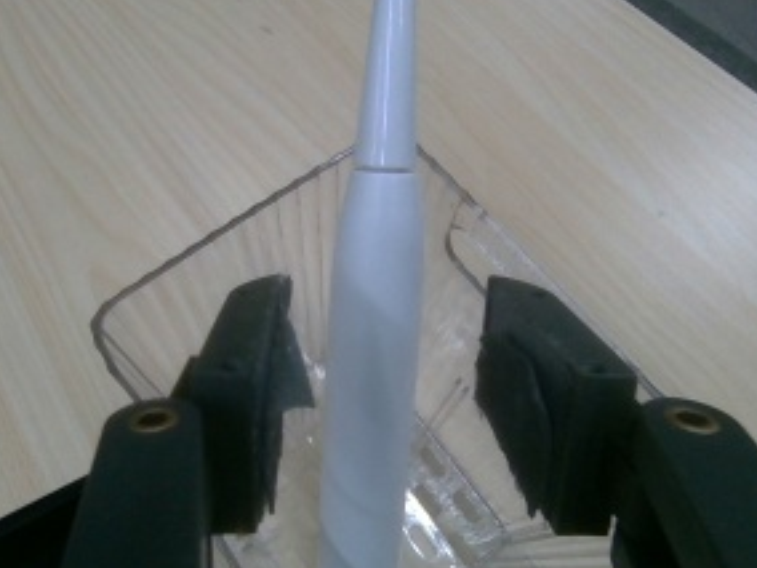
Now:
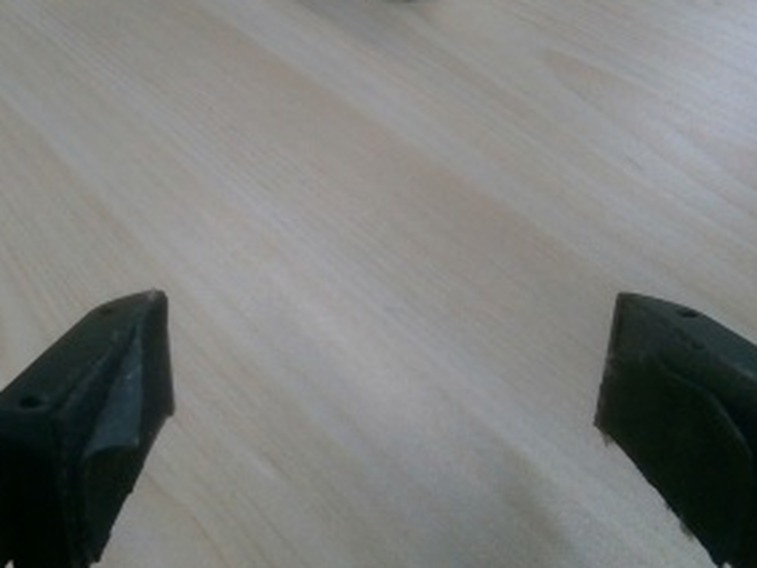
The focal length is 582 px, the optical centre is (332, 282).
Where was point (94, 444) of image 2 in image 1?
on the gripper
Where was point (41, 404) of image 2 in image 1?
on the gripper
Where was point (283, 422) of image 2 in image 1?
out of view
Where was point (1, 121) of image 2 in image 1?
out of view
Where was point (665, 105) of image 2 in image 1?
out of view
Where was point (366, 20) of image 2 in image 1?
out of view
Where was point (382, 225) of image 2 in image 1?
out of view
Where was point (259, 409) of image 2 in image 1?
out of view
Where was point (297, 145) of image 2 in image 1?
out of view
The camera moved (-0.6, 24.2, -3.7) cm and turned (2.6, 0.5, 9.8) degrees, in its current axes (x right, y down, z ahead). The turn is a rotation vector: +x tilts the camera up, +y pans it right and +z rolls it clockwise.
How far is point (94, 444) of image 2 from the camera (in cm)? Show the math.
In image 1: it moves with the camera, so can't triangulate
Estimated depth ≈ 7.0 cm
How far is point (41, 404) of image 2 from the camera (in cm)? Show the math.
In image 1: it moves with the camera, so can't triangulate
Estimated depth ≈ 6.5 cm
